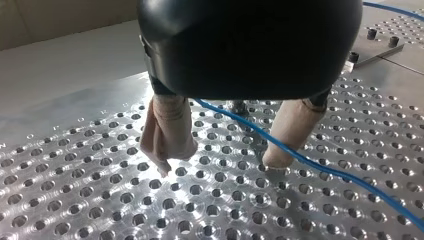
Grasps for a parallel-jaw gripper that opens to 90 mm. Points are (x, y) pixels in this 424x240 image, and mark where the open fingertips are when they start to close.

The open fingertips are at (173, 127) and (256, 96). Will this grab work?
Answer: No

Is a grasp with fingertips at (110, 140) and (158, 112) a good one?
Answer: No

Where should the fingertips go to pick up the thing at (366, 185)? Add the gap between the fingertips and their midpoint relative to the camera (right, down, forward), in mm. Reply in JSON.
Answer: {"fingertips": [[230, 149], [345, 150]], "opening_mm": 65, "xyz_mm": [41, 12, 173]}

